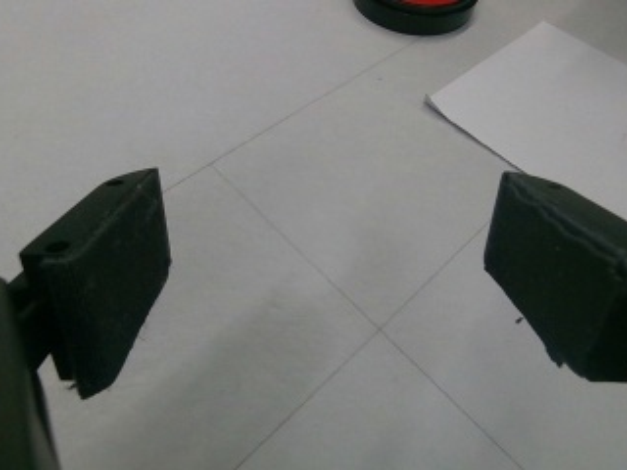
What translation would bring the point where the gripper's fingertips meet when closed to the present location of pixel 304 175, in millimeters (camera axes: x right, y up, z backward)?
(-5, 19, -63)

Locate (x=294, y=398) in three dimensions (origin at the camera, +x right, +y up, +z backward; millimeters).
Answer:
(-6, -48, -125)

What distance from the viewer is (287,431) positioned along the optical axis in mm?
120

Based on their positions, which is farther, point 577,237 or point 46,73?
point 46,73

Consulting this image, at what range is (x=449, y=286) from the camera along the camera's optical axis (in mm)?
149

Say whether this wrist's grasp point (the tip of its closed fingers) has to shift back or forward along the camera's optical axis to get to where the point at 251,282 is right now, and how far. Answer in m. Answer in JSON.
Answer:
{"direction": "forward", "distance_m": 0.036}

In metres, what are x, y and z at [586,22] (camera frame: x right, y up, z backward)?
(0.156, 0.122, -0.247)

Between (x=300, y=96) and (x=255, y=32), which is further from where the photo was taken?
(x=255, y=32)

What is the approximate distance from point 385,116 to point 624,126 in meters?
0.112

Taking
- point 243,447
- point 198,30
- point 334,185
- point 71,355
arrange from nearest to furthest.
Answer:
1. point 71,355
2. point 243,447
3. point 334,185
4. point 198,30

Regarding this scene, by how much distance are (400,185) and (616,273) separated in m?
0.107

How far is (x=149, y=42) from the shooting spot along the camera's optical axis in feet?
0.688

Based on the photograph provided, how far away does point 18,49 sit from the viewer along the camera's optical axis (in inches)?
7.85

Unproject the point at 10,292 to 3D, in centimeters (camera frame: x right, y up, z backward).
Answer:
(-4.8, -0.9, -6.6)

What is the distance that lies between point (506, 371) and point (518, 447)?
2.2 cm

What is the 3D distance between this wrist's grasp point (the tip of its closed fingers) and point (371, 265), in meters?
0.050

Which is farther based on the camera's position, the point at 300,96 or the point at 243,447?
the point at 300,96

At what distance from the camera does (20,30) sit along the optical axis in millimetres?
208

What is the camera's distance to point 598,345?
74mm

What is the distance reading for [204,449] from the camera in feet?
0.379

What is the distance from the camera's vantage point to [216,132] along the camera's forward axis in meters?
0.180

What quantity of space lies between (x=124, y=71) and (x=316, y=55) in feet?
0.304

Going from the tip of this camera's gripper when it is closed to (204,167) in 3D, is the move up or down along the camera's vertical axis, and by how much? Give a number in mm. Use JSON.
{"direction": "up", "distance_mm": 23}

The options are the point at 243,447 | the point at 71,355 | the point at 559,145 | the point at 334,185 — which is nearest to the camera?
the point at 71,355

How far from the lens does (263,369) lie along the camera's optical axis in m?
0.129

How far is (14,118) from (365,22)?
17.8 cm

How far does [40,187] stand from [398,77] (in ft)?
0.541
